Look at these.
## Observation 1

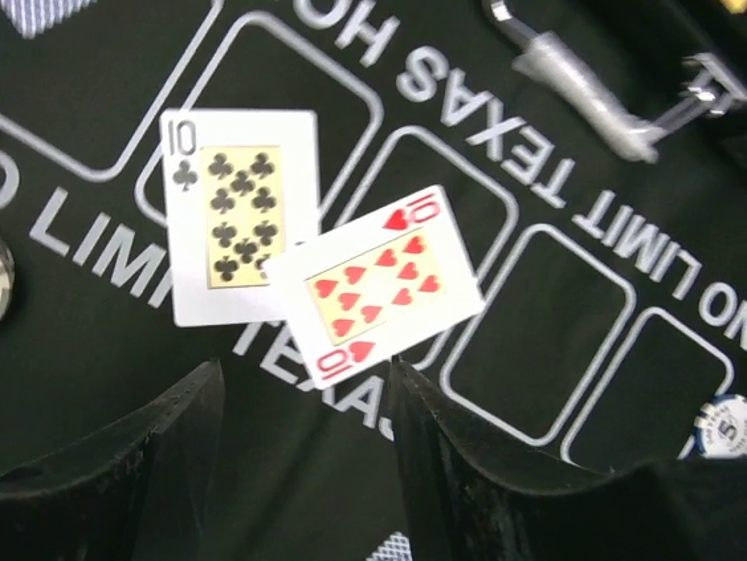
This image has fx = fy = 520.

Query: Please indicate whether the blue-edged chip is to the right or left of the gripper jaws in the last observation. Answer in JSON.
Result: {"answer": "right"}
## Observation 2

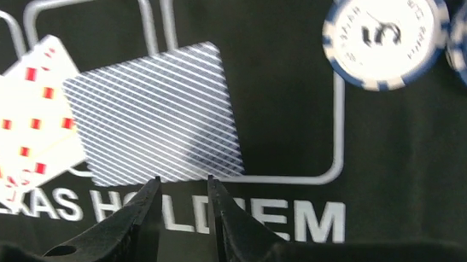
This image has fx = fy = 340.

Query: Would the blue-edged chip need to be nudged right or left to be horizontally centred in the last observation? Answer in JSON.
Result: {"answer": "left"}
